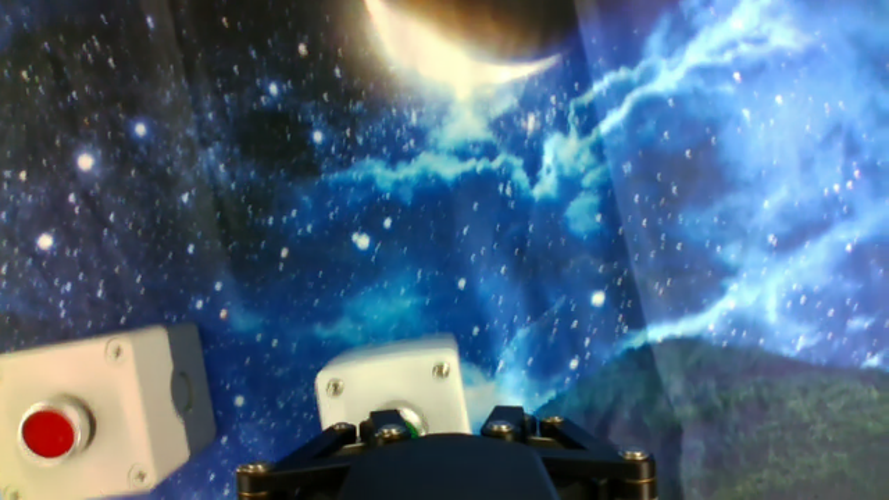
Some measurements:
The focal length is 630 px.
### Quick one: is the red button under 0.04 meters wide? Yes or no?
Yes.

